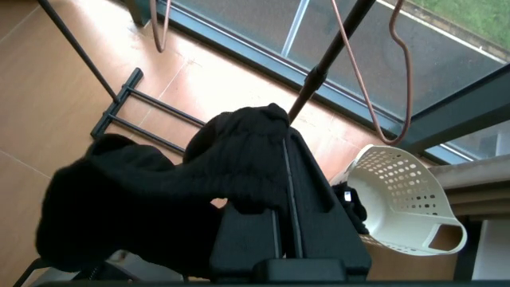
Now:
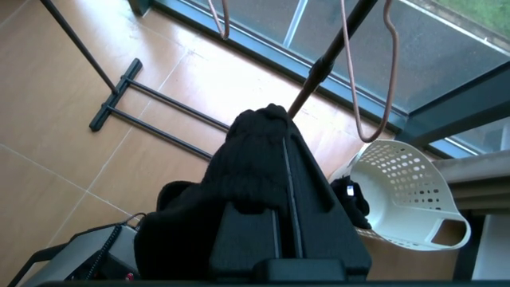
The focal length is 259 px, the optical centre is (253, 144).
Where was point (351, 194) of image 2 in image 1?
[349, 199]
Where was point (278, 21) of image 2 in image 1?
[276, 32]
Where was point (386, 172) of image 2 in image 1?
[383, 178]
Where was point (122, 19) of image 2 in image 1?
[124, 30]
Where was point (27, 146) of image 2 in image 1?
[28, 154]
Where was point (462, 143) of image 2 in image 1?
[457, 150]
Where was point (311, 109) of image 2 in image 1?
[309, 116]
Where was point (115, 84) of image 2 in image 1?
[117, 93]
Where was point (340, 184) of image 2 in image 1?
[338, 190]
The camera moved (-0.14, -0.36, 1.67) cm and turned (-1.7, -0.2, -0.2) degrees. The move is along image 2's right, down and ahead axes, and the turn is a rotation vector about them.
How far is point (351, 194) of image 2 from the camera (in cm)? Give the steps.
Same point in image 1: (349, 199)
Lens distortion: small
With the camera's turn undone = (349, 199) rotated by (1.7, 0.2, 0.2) degrees = (349, 191)
Shift in y = 191 - 194 = -3 px, too small to triangulate
Estimated depth ≈ 87.0 cm
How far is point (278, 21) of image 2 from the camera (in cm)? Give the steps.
Same point in image 1: (276, 32)
Lens distortion: small
With the camera's turn undone = (276, 32) rotated by (1.7, 0.2, 0.2) degrees = (278, 23)
Shift in y = 23 - 21 = 2 px, too small to triangulate
Estimated depth ≈ 116.8 cm
